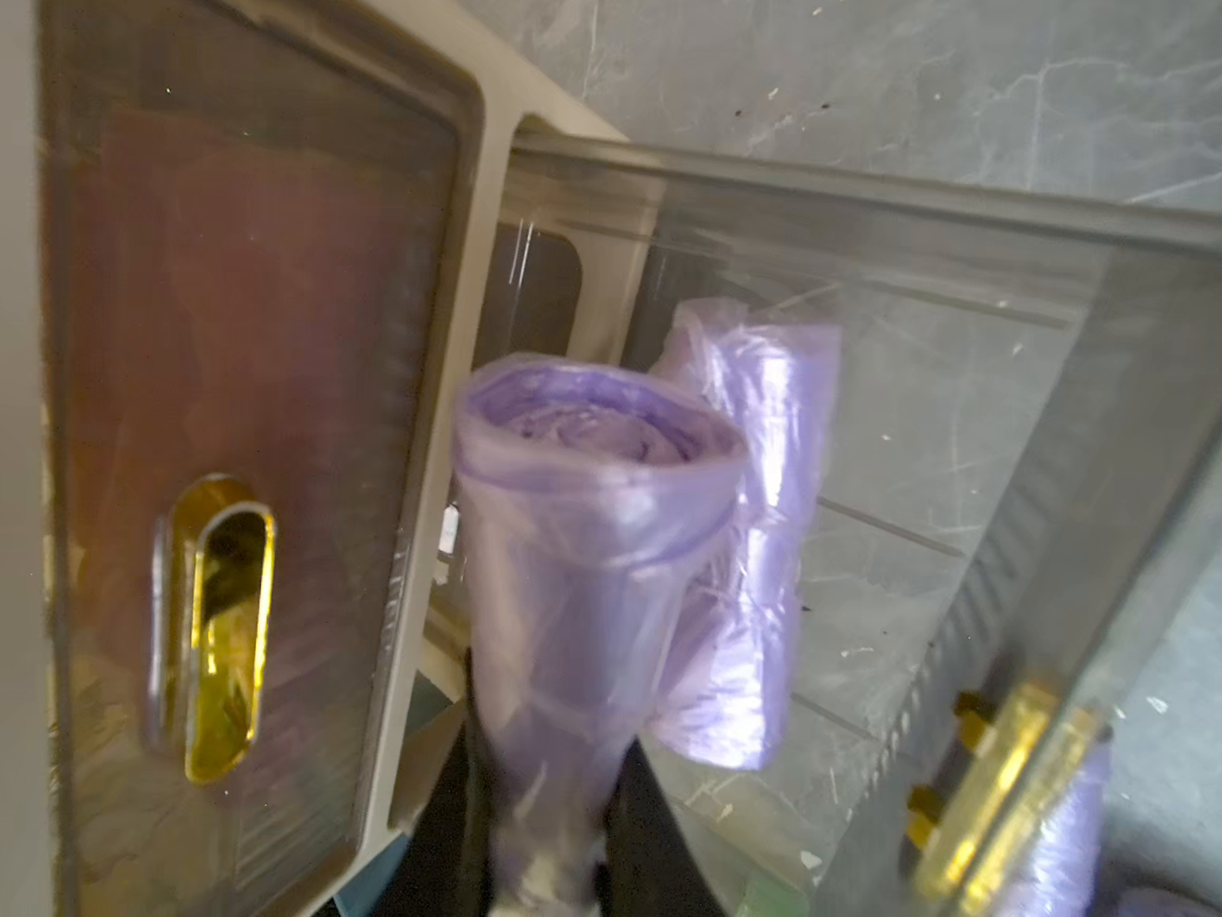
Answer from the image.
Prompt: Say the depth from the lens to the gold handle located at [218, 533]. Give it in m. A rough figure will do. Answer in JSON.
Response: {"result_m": 0.09}

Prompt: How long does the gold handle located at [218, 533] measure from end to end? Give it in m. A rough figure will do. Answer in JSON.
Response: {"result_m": 0.06}

